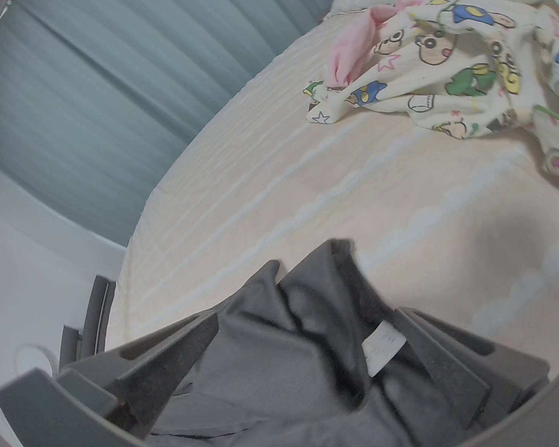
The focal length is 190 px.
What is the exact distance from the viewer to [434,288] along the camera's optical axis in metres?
0.10

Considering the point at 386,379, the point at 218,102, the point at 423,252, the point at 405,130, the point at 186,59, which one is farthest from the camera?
the point at 218,102

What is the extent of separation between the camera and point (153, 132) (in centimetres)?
126.0

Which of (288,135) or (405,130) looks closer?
(405,130)

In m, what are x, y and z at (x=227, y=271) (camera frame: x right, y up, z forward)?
(-0.066, -0.061, 0.243)

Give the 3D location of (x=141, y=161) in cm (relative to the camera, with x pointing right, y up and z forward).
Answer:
(-116.0, 50.0, 140.4)

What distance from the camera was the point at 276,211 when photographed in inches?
9.04

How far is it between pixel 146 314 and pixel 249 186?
397 millimetres

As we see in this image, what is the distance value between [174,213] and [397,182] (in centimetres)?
57.7

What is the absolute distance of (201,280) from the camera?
28.0 centimetres

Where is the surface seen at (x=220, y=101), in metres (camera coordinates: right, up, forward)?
(-0.433, 0.844, 1.203)

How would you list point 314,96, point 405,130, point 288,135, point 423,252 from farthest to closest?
point 288,135
point 314,96
point 405,130
point 423,252

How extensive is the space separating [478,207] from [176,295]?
41.6cm

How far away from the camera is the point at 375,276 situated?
125 millimetres

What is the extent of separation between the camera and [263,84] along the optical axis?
617 millimetres

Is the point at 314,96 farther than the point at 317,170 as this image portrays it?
Yes

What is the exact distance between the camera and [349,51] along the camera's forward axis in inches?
6.22

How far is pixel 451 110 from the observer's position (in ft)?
0.36

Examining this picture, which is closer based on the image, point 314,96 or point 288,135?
point 314,96

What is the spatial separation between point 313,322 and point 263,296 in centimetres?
4.8

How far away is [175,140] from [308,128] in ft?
4.80

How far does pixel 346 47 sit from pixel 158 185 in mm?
1398

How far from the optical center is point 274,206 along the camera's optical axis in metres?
0.24
